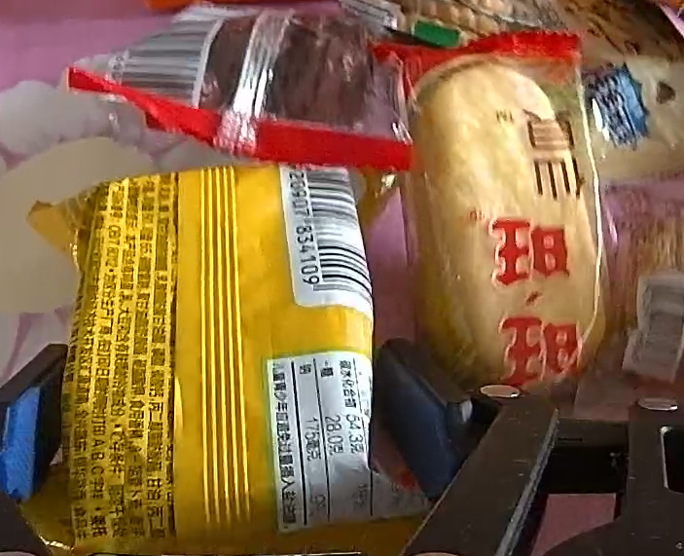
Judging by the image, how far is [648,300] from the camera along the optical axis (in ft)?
0.506

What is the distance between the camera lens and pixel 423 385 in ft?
0.410

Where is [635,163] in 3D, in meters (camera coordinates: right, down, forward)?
(0.089, -0.032, 0.206)

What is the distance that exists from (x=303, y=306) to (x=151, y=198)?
39 millimetres

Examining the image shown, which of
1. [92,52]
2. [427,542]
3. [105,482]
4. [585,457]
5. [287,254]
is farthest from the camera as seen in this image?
[92,52]

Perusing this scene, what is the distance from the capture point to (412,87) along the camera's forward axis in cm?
16.5

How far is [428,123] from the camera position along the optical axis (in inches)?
6.36

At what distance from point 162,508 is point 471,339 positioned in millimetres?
69

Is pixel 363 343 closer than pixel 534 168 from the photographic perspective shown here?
Yes

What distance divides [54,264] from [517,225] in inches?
4.79

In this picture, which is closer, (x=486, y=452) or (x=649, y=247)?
(x=486, y=452)

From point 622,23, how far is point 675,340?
11.6cm

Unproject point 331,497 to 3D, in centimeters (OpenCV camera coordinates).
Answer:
(-0.1, 3.7, 12.1)

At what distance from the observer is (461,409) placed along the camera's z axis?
0.113 m

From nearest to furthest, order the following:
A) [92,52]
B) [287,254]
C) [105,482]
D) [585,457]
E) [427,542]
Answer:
[427,542], [585,457], [105,482], [287,254], [92,52]

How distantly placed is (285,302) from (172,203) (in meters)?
0.032

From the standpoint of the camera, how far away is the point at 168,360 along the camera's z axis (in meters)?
0.130

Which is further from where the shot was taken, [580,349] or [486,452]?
[580,349]

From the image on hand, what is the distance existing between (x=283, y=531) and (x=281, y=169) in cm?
7.3

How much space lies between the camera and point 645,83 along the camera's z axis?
21.0 centimetres

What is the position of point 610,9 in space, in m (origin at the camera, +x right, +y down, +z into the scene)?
(0.092, -0.086, 0.220)

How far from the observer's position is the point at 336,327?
5.34 inches

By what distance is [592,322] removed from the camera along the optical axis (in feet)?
0.488
